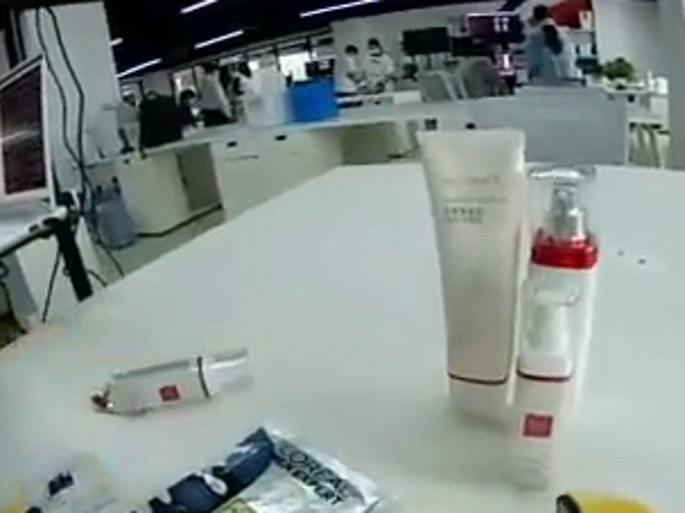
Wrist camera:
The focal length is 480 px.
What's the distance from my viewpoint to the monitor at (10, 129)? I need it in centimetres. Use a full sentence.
The monitor at (10, 129) appears at a camera distance of 62 cm.
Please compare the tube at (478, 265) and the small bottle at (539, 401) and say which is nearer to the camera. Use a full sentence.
Between the tube at (478, 265) and the small bottle at (539, 401), the one that comes first in depth is the small bottle.
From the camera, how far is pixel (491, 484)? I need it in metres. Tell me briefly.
Pixel (491, 484) lies at roughly 0.24 m from the camera.
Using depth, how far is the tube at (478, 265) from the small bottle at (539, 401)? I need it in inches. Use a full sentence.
The distance from the tube at (478, 265) to the small bottle at (539, 401) is 3 in.
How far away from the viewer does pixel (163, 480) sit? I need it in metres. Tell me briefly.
The camera sees pixel (163, 480) at a depth of 0.28 m.
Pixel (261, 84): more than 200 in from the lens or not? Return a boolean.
false
